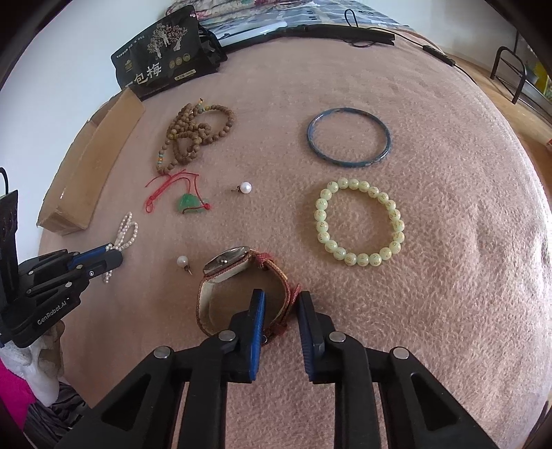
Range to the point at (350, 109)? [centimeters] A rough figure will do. 16
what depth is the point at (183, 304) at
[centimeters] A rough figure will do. 14
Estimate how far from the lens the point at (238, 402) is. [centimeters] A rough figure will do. 11
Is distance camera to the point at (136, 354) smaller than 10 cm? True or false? False.
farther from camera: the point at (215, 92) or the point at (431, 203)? point at (215, 92)
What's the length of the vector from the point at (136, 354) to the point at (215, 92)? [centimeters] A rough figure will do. 32
